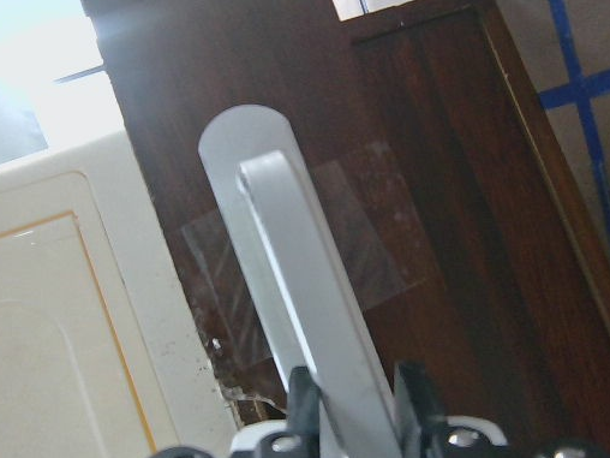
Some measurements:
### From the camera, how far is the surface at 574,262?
About 0.285 m.

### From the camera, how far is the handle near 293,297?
About 0.144 m.

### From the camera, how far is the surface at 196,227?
About 0.186 m.

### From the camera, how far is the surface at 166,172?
About 0.189 m.

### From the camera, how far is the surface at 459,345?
About 0.195 m.

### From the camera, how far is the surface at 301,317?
About 0.143 m.

